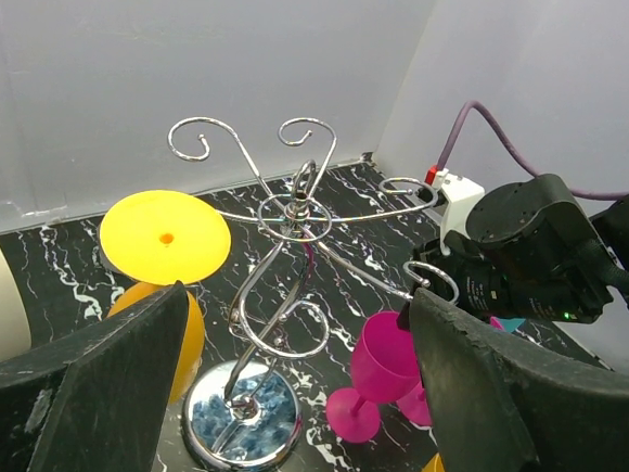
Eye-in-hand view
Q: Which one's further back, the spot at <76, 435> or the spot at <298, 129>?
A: The spot at <298, 129>
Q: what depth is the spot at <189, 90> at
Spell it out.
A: Seventy-one centimetres
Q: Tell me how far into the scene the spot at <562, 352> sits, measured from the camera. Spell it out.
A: Seventy-four centimetres
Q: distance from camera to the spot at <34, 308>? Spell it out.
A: Fifty-five centimetres
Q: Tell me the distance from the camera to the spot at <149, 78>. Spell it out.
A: Sixty-six centimetres
